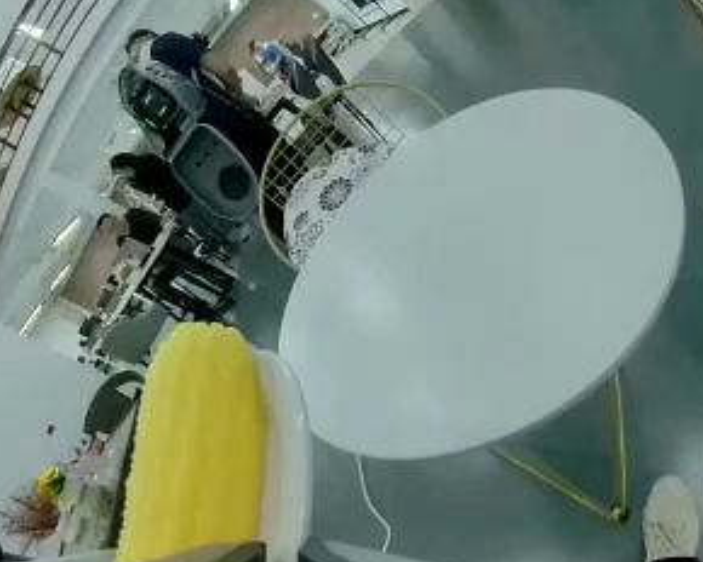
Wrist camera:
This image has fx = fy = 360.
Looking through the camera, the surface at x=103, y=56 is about 3.58 meters away.
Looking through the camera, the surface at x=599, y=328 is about 0.24 meters away.
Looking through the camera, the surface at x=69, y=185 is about 3.99 meters away.
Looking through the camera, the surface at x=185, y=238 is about 3.33 meters away.
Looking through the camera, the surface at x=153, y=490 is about 0.10 meters away.
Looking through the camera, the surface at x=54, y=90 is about 3.46 meters away.
